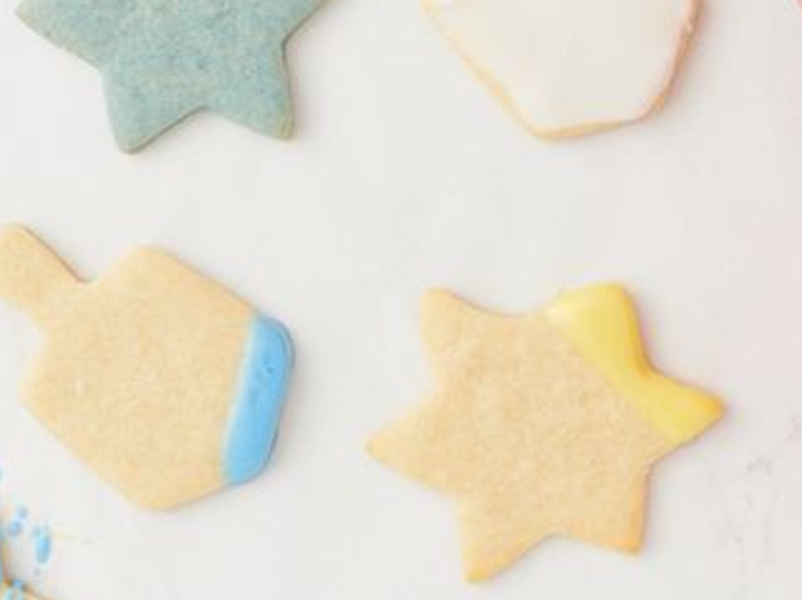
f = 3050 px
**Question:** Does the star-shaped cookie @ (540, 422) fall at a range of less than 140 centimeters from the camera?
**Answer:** yes

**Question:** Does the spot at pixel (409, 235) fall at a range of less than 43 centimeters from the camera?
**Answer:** no

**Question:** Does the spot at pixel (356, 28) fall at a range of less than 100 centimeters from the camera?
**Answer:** yes

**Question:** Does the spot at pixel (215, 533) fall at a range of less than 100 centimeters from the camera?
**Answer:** yes

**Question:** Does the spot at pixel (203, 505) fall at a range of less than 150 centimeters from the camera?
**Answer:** yes

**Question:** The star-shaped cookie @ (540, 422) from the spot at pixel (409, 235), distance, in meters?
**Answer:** They're about 0.055 meters apart.

